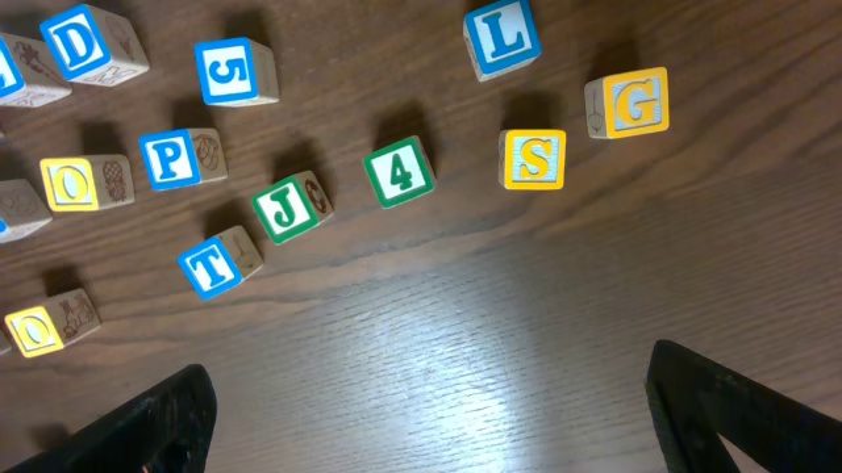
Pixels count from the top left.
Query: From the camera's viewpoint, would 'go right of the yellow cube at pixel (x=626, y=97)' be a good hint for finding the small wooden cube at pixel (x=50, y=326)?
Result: No.
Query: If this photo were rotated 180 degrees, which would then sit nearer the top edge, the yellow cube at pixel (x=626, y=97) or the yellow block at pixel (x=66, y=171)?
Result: The yellow block.
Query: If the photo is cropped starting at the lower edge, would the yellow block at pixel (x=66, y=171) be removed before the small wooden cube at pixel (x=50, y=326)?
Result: No.
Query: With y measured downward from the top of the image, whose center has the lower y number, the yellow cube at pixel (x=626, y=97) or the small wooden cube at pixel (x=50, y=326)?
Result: The yellow cube.
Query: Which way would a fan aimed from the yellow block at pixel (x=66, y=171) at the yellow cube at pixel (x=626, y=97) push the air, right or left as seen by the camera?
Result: Right.
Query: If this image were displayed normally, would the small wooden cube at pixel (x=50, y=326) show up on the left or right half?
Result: Left.
